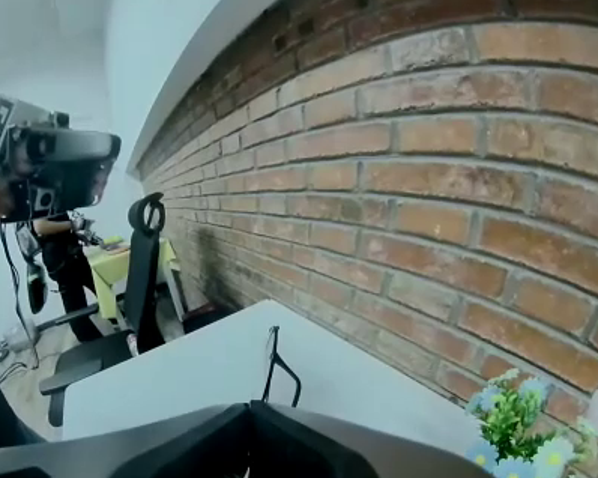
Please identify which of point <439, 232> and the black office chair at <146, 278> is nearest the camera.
Point <439, 232>.

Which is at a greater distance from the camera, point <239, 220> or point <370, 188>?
Point <239, 220>.

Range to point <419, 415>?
29.0cm.

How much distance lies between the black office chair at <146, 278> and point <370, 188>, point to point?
70.6cm.

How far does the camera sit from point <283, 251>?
59.0cm.

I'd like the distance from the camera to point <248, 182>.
64.0cm.

